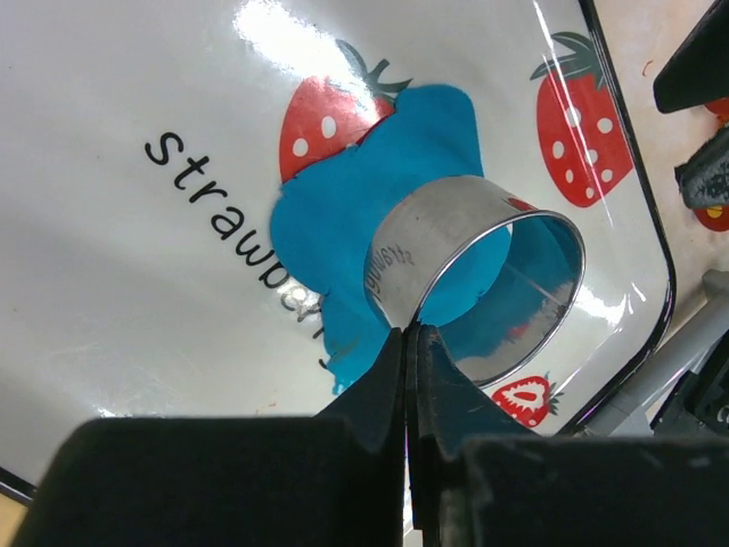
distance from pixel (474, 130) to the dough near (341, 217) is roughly 7 centimeters
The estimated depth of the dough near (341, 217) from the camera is 19 centimeters.
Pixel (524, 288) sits 18 centimeters from the camera.
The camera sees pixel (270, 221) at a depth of 18 centimeters.
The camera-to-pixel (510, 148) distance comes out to 21 centimeters.
